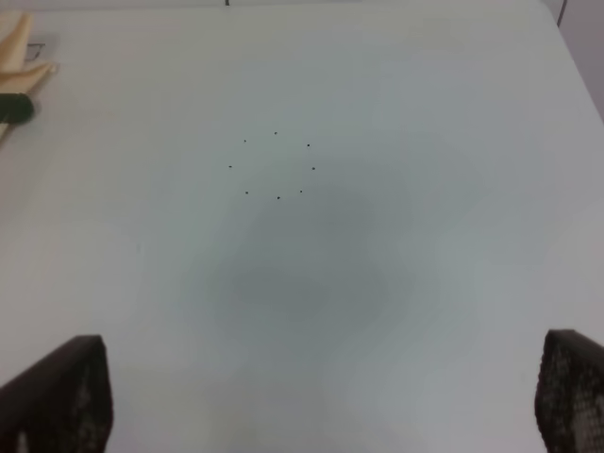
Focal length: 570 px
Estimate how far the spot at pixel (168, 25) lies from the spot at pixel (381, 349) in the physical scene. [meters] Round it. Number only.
0.47
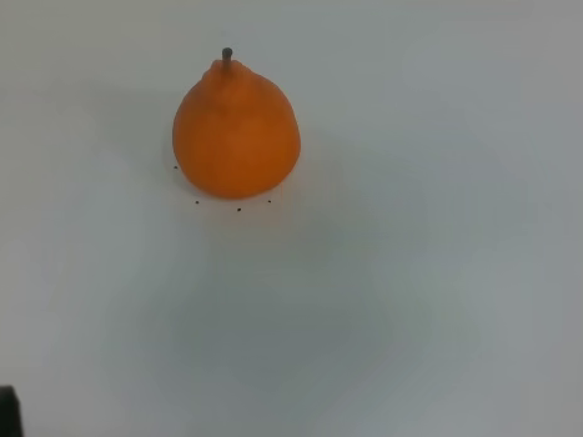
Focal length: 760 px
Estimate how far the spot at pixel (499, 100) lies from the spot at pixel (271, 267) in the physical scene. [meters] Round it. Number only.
0.23
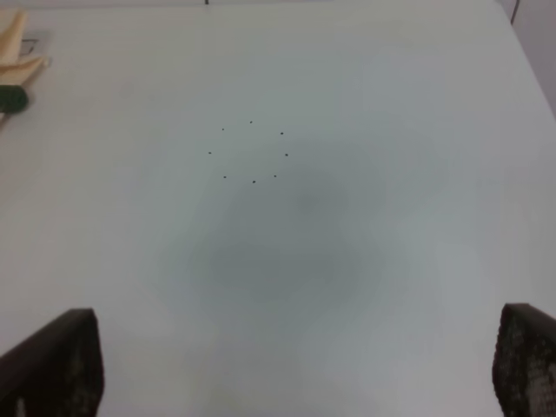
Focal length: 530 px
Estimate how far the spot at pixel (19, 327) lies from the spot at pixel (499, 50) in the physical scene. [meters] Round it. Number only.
0.58
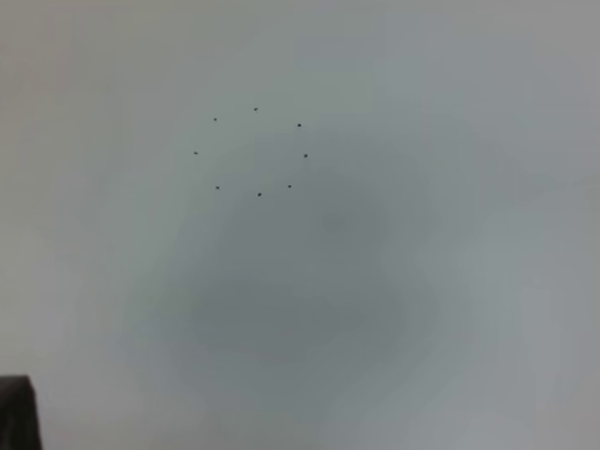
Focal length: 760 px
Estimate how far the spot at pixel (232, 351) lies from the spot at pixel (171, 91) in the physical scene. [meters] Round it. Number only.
0.23
